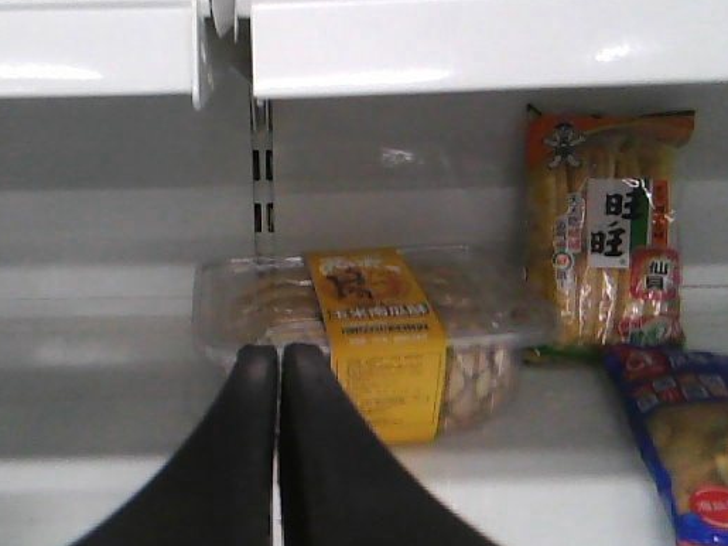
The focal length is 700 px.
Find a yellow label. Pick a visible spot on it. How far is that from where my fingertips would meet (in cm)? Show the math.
Where the fingertips would meet: at (280, 398), depth: about 12.0 cm
Yellow label: at (383, 327), depth: about 44.2 cm
Ahead = object depth - fingertip depth = 44.2 - 12.0 = 32.2 cm
Right of the fingertips: about 6.5 cm
Down from the fingertips: about 3.6 cm
Straight-line distance = sqrt(ahead^2 + right^2 + down^2) = sqrt(32.2^2 + 6.5^2 + 3.6^2) = 33.0 cm
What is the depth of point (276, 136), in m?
0.606
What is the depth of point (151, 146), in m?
0.616
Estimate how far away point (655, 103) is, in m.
0.585
